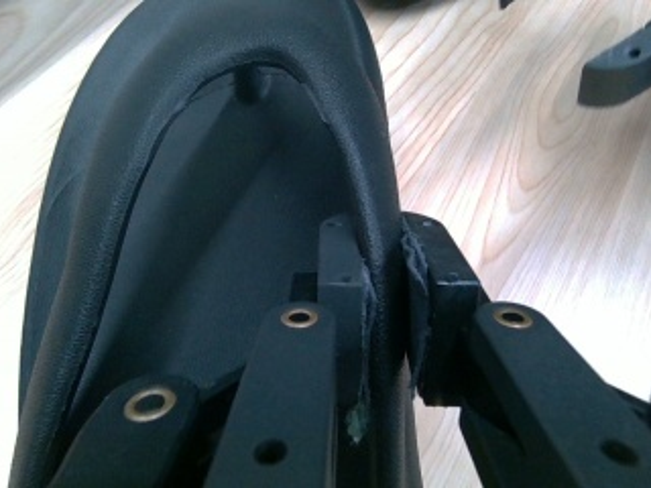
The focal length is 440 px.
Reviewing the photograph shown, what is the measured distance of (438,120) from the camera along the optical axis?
0.210 metres

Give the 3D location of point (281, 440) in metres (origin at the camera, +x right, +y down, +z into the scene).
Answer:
(-0.005, 0.023, 0.051)

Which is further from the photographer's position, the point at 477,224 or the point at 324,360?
the point at 477,224

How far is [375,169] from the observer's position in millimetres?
90

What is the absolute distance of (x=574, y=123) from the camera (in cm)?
22.8

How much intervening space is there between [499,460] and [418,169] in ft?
0.495

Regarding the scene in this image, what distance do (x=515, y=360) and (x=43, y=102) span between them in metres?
0.192

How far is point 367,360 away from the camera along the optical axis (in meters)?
0.082

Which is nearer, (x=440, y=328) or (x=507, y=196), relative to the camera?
(x=440, y=328)

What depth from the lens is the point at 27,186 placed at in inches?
6.37

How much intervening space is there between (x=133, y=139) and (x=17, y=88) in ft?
0.435

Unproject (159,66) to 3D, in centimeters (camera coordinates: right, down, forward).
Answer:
(-3.2, -3.4, 8.5)

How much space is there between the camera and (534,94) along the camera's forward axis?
0.229 m

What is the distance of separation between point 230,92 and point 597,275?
0.574 feet

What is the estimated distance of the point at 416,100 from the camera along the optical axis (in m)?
0.212

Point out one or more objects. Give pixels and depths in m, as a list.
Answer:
- footbed [155, 253]: 0.122 m

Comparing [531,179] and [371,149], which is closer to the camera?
[371,149]

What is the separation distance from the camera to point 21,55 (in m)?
0.180
